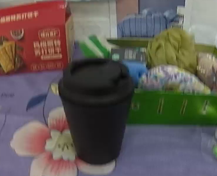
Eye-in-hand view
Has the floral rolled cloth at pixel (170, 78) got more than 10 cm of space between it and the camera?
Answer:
Yes.
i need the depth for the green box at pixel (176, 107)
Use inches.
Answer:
Roughly 12.6 in.
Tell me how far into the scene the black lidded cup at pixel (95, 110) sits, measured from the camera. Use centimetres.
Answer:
Roughly 21.9 cm.
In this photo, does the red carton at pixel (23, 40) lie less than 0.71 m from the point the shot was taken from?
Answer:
Yes.
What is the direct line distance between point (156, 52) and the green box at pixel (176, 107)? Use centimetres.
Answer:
Roughly 11.2 cm.
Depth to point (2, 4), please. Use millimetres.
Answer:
Roughly 530 mm.
